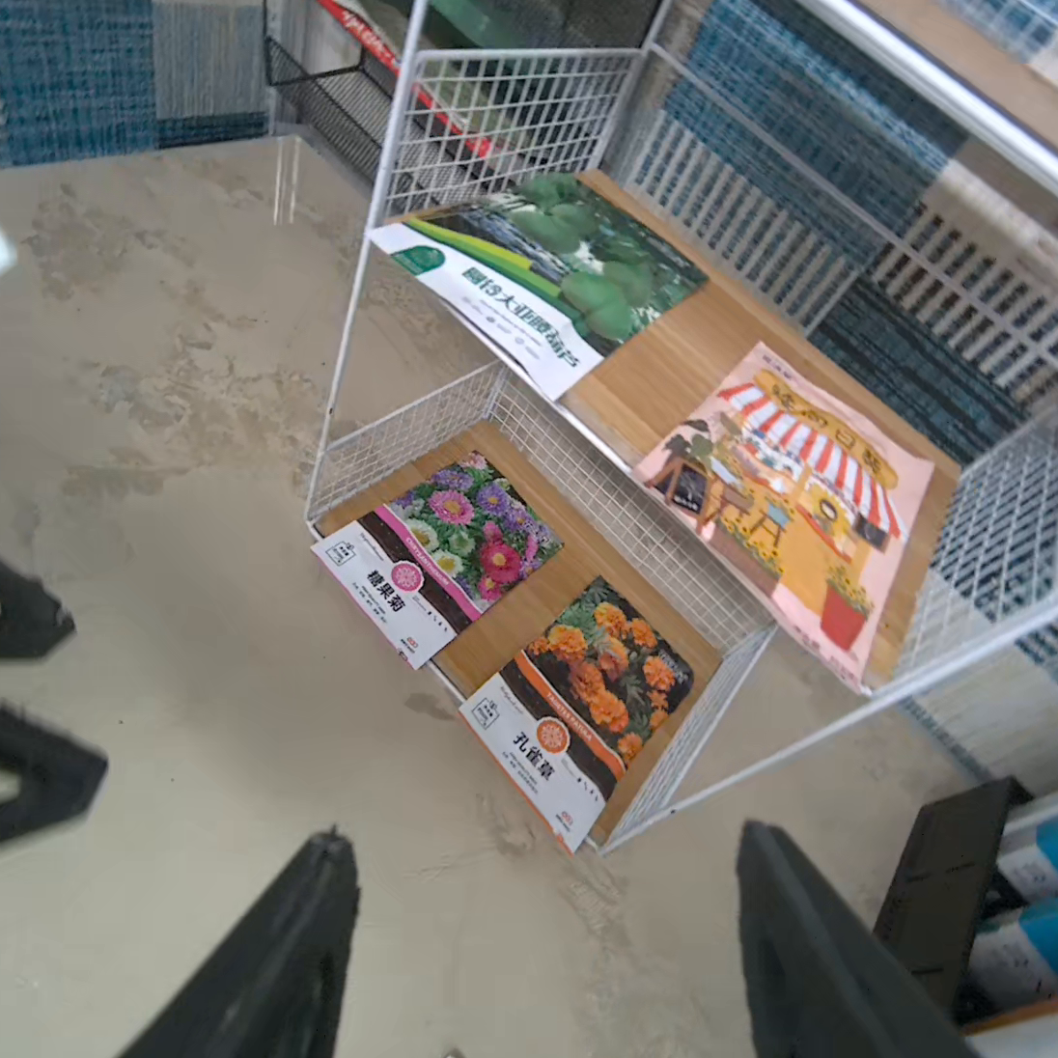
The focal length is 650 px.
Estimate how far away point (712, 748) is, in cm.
51.8
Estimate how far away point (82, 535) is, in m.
0.42
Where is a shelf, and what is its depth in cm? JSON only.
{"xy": [673, 364], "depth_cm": 33.6}
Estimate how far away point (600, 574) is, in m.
0.56
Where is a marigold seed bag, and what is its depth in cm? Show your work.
Position in the image: (582, 709)
Opposite edges: (526, 647), (634, 763)
Size in pixels = √((634 - 526)² + (763 - 647)²) = 158 px
Physical size ≈ 10.9 cm
Depth = focal length · physical size / size in pixels = 650 · 10.9 / 158 = 44.8 cm
